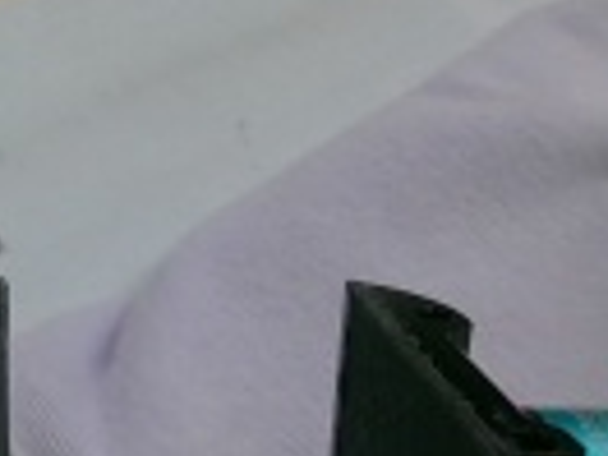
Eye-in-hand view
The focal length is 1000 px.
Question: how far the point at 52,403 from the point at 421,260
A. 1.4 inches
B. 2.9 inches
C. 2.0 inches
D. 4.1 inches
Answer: D. 4.1 inches

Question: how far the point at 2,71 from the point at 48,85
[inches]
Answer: 0.6 inches

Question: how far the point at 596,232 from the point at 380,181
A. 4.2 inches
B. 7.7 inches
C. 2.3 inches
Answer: C. 2.3 inches

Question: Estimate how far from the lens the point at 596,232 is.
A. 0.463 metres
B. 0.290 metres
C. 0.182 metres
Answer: B. 0.290 metres

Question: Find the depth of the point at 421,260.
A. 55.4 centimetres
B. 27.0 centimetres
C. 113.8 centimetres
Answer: B. 27.0 centimetres

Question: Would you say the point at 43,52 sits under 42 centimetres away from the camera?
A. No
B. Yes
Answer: B. Yes

